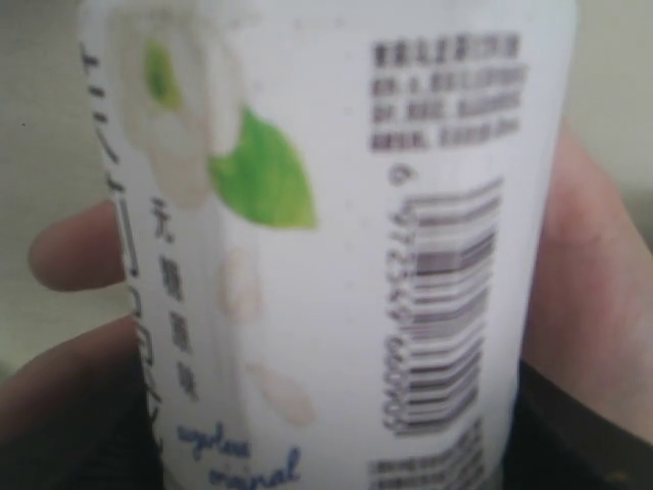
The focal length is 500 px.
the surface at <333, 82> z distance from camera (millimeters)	46
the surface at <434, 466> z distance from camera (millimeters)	65
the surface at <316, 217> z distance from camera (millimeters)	50
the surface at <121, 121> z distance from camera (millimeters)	54
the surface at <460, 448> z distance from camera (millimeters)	66
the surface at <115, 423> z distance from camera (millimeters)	69
